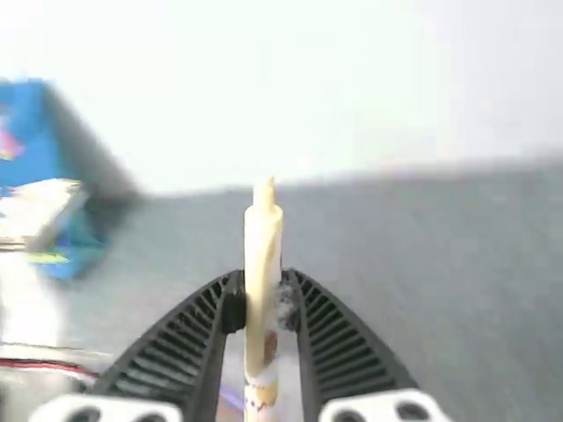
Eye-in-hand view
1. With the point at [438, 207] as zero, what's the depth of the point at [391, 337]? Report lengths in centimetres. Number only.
-8.5
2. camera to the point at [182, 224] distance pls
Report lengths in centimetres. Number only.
60.1
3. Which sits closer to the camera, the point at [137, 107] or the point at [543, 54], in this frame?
point at [543, 54]
